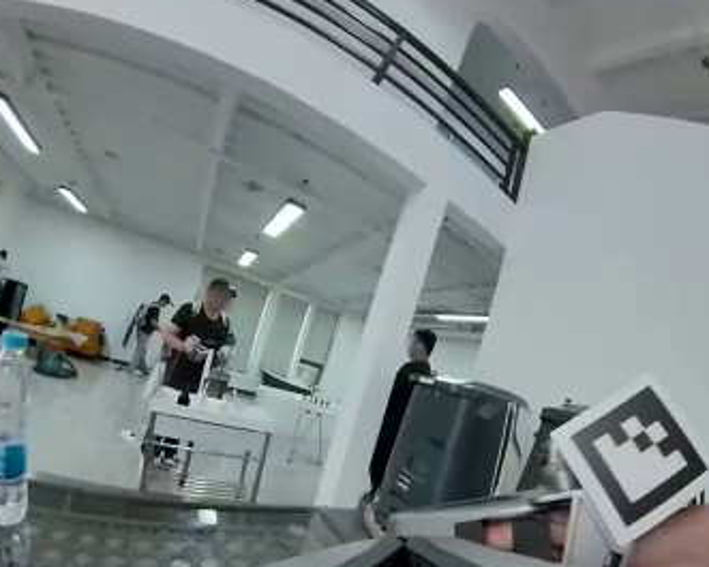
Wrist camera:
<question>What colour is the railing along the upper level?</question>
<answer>The railing is black.</answer>
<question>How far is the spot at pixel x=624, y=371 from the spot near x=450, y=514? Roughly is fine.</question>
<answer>7 feet</answer>
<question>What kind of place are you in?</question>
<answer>A large white-walled indoor workspace</answer>
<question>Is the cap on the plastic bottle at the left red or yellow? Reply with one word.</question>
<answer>Blue</answer>
